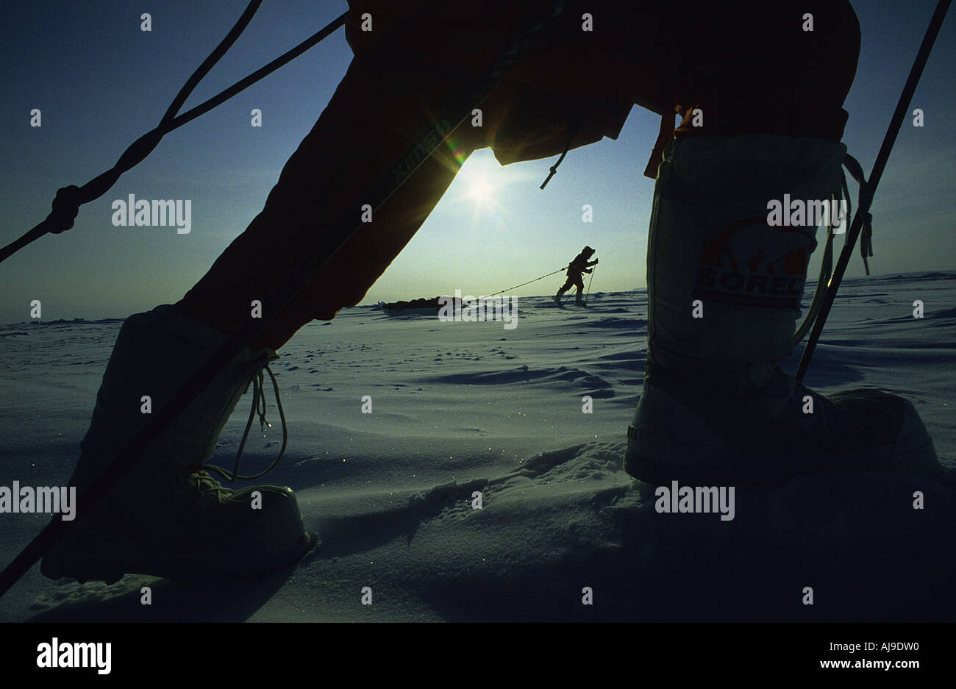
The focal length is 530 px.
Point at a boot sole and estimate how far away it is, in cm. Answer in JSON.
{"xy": [762, 466], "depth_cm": 57.0}
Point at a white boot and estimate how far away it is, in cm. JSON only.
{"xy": [748, 327], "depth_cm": 55.8}
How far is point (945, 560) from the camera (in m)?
0.450
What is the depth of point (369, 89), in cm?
51.0
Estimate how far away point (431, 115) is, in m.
0.513
